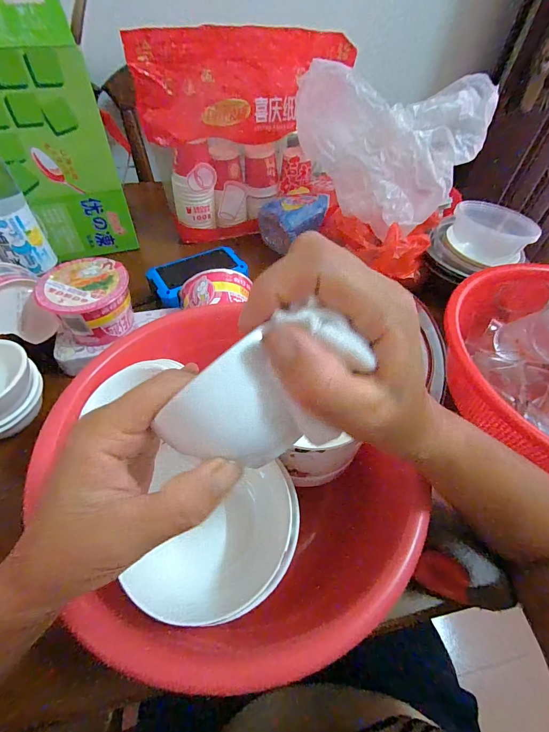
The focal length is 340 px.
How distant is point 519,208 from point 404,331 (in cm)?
137.9

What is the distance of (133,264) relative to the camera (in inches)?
23.98

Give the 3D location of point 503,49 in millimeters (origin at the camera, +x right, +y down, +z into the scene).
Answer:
(533, -736, 790)

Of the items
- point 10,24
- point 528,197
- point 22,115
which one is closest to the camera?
point 10,24

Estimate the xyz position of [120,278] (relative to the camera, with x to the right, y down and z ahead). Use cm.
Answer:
(-18.1, -10.3, 39.8)

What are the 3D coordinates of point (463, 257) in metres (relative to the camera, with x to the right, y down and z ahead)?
(0.285, -0.163, 0.512)

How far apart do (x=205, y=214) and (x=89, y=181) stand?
17.7 centimetres

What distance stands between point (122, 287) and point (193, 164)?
0.267m

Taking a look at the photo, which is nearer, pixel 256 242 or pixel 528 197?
pixel 256 242

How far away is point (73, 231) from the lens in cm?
54.6

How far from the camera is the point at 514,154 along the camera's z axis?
93.4 centimetres

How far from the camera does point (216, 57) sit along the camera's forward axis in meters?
0.447

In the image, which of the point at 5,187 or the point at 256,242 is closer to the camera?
the point at 5,187

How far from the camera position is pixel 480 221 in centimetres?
53.2

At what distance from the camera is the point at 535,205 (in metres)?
1.162

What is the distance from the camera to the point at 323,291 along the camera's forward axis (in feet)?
0.436

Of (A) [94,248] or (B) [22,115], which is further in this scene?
(A) [94,248]

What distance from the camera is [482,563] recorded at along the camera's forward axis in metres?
0.262

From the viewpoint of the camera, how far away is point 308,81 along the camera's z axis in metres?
0.432

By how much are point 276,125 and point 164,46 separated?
17.1cm

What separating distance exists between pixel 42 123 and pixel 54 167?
54mm

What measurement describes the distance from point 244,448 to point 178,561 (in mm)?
140

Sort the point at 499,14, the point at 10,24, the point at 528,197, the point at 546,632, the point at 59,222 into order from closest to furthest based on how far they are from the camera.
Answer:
the point at 546,632
the point at 10,24
the point at 59,222
the point at 499,14
the point at 528,197
